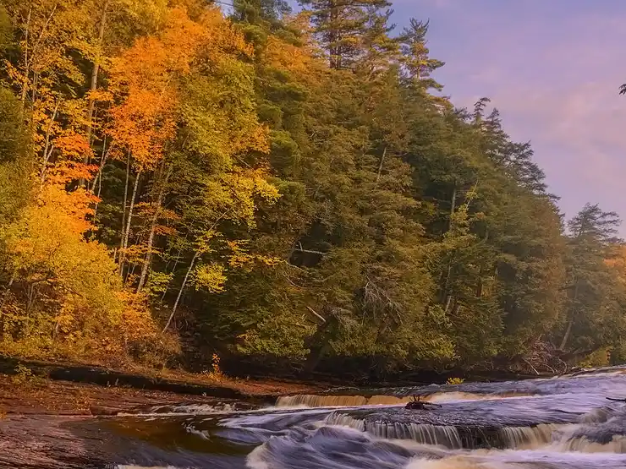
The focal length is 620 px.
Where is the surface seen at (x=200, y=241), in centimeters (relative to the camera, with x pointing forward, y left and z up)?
(1844, 331, -24)

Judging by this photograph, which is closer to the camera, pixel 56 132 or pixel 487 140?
pixel 56 132

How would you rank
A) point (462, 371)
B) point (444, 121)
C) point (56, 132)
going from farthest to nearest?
point (444, 121), point (462, 371), point (56, 132)

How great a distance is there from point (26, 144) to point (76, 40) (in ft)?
12.7

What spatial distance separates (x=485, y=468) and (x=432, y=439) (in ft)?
7.37

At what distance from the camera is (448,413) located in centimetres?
1122

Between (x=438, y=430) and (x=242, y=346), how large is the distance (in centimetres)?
1144

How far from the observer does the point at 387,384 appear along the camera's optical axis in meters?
23.6

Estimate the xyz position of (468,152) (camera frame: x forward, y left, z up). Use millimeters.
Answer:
(32634, -8151, 4227)

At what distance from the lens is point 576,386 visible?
16.6m

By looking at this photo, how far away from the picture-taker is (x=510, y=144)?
4035 centimetres

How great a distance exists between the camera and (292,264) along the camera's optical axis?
23016 millimetres

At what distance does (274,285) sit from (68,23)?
9.59 m

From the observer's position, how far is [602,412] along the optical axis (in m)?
10.6

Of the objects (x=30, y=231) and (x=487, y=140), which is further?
(x=487, y=140)

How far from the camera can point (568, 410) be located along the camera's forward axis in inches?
444

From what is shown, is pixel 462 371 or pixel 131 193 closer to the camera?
pixel 131 193

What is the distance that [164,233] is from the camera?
1884 centimetres

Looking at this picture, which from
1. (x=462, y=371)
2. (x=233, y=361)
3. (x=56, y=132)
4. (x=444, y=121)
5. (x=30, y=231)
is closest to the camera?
(x=30, y=231)

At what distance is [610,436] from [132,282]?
45.4 ft

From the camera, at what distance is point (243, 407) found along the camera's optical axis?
40.5 ft

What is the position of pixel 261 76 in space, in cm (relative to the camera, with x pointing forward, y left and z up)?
(2333, 188, 580)

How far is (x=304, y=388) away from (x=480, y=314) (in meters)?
13.9
